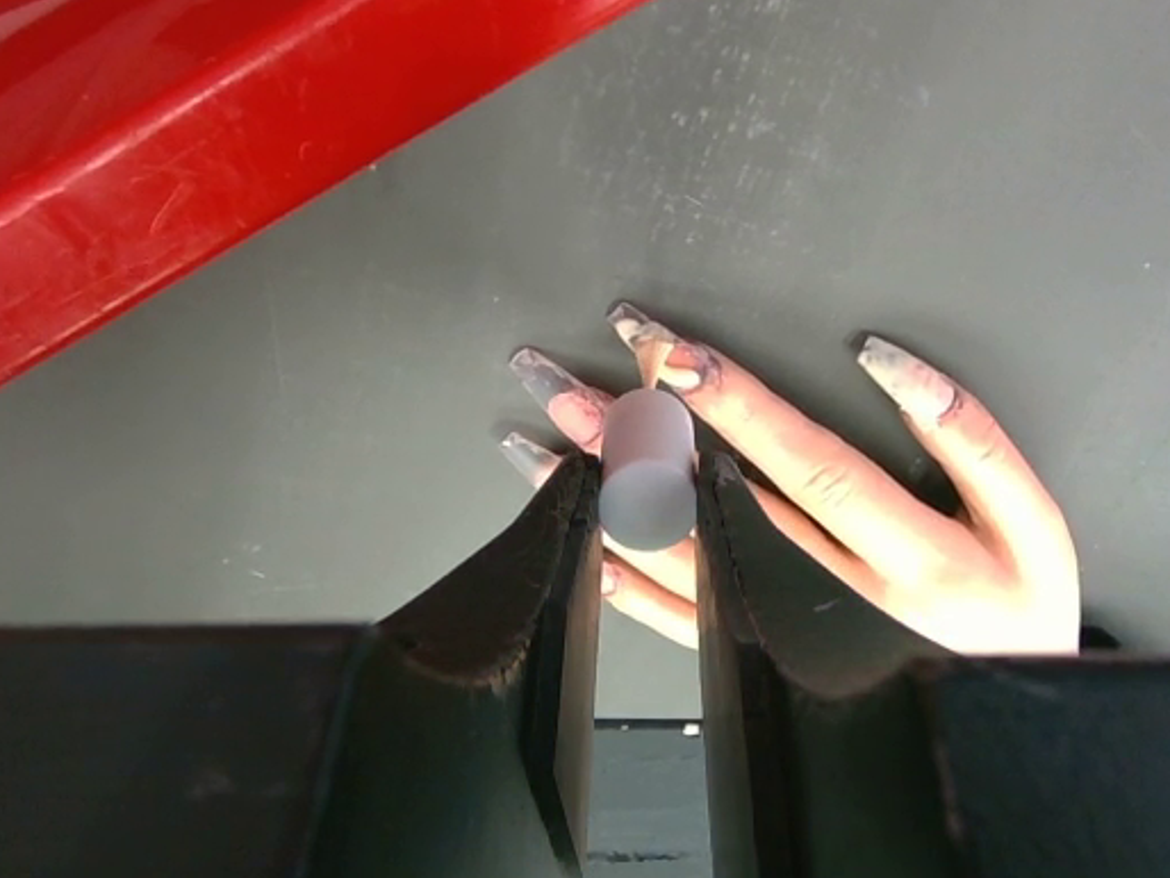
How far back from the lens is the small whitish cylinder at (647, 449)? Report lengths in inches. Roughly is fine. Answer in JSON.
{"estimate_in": 5}

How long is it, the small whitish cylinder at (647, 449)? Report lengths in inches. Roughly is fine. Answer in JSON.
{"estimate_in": 1}

